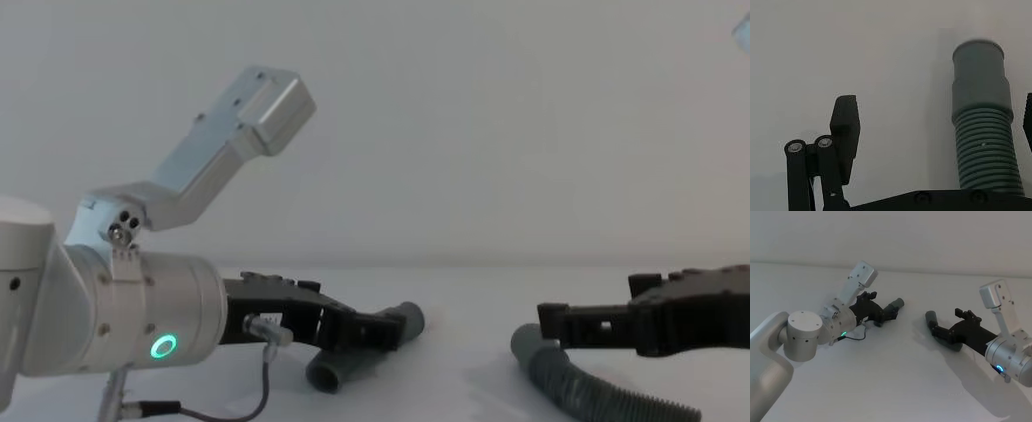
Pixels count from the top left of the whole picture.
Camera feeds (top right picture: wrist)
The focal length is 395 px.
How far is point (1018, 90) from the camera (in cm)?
19.7
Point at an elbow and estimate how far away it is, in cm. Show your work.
Location: (984, 120)
Edge pixels: (952, 123), (1012, 115)
Size in the image = √((1012 − 952)² + (123 − 115)²) = 61 px
Real size ≈ 2.6 cm
Depth = focal length × real size / size in the image = 395 × 2.6 / 61 = 16.8 cm
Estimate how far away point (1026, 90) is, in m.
0.197
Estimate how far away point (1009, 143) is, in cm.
15.5
